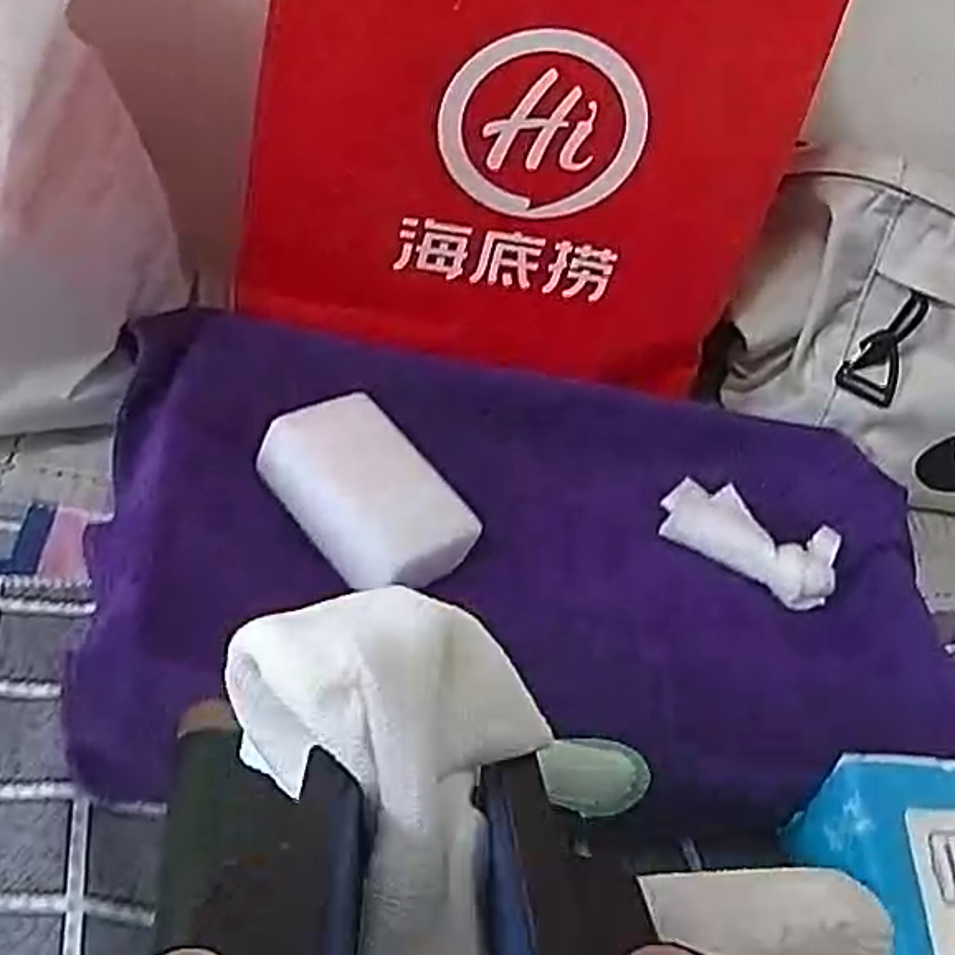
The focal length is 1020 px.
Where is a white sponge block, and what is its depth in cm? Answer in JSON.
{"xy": [336, 465], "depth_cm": 38.7}
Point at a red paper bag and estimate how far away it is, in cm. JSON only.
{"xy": [547, 47], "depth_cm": 35.8}
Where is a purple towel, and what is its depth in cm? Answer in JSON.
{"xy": [630, 636], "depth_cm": 40.8}
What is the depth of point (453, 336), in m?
0.46
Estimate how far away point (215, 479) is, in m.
0.39
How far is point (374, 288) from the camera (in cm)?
43.9
